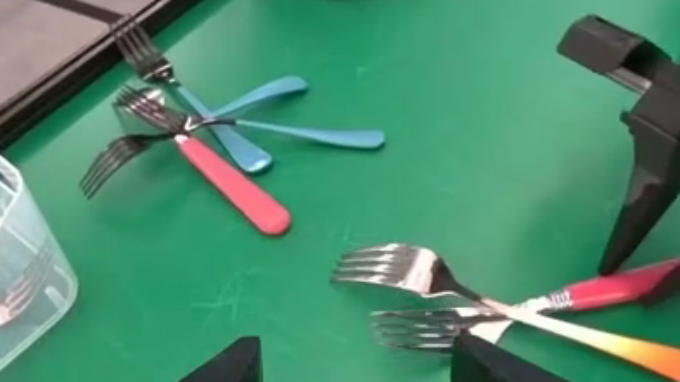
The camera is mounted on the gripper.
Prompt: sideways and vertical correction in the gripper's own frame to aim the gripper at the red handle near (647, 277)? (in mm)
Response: It's 156 mm right and 43 mm down.

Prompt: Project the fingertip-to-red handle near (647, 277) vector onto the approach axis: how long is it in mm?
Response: Looks like 158 mm.

